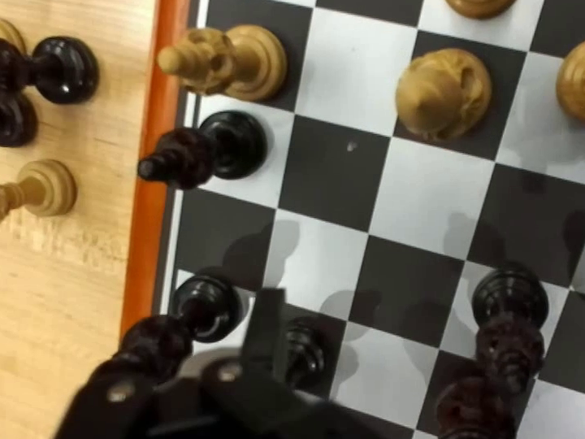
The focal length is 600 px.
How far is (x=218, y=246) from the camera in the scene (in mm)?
262

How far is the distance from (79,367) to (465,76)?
26.0 centimetres

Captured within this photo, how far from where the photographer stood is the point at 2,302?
33.7 cm

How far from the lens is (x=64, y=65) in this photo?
277mm

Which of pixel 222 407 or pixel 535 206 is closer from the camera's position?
pixel 222 407

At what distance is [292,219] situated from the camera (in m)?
0.25

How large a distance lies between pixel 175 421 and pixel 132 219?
18.7 centimetres

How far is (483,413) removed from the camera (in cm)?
20.8

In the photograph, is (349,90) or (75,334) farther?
(75,334)

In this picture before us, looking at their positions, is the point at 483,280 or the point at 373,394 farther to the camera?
the point at 373,394

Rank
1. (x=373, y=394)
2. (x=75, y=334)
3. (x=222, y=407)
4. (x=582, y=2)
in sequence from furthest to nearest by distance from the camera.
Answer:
(x=75, y=334), (x=373, y=394), (x=582, y=2), (x=222, y=407)

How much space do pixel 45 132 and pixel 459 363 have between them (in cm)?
22.3

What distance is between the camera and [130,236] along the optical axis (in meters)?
0.29

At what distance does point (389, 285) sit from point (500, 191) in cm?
5.8

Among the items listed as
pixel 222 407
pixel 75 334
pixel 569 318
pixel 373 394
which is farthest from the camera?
pixel 75 334

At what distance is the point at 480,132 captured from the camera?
21.5cm

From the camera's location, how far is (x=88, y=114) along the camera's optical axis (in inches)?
11.50

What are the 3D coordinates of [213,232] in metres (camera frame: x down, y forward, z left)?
(0.006, 0.262, 0.034)

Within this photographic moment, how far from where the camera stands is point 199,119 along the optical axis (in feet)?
0.83

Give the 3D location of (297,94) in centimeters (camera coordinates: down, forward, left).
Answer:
(-4.9, 23.6, -0.2)

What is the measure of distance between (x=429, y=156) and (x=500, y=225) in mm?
38

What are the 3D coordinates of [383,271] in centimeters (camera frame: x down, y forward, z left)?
(2.1, 23.9, -3.7)

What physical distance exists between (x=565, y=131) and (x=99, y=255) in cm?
22.4
